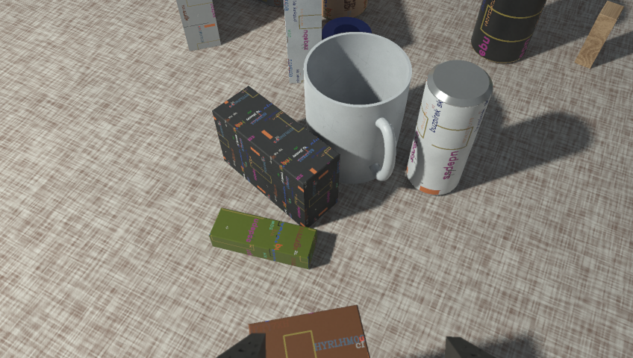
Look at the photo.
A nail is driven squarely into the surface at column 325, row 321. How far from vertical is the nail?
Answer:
0 degrees
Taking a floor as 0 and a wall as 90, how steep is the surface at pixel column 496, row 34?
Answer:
90 degrees
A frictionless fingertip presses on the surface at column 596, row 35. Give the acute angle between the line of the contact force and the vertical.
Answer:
90 degrees
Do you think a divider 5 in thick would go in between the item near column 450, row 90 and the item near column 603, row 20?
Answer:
yes
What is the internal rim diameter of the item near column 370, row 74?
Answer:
4 in
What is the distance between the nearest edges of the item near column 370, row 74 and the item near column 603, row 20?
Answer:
10 in
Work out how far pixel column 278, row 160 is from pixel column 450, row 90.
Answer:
6 in
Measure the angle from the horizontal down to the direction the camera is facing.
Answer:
55 degrees
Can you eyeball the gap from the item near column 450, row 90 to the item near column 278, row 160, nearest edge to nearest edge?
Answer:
3 in
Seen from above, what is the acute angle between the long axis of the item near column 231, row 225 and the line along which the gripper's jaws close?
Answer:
14 degrees
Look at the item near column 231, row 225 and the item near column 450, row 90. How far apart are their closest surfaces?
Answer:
4 in
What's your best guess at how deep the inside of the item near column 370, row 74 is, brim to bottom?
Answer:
4 in
